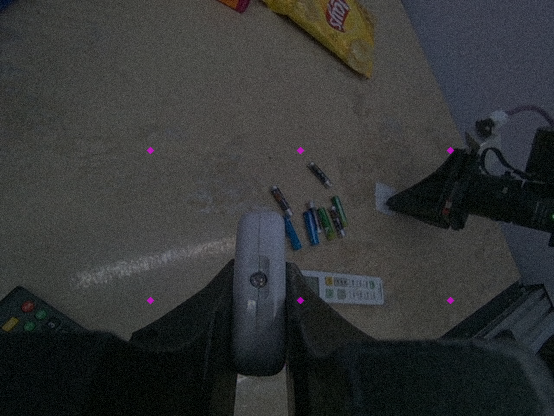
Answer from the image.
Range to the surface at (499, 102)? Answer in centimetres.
68.5cm
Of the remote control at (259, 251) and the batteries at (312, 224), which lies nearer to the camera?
The remote control
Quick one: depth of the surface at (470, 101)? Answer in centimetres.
72.8cm
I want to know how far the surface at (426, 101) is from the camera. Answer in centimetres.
68.3cm
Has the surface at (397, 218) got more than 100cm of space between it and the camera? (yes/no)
No
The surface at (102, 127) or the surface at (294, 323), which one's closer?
The surface at (294, 323)
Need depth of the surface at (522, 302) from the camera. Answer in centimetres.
64.0cm
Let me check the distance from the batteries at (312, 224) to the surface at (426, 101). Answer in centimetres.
43.7cm
